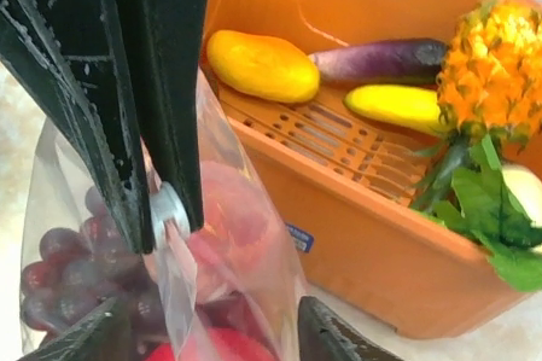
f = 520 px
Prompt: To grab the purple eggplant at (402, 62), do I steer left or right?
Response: Right!

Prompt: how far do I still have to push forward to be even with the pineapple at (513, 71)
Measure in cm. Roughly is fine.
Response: 24 cm or so.

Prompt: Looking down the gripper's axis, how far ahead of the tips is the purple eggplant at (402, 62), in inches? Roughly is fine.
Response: Looks like 14 in.

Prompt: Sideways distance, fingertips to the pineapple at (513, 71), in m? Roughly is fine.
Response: 0.21 m to the right, approximately.

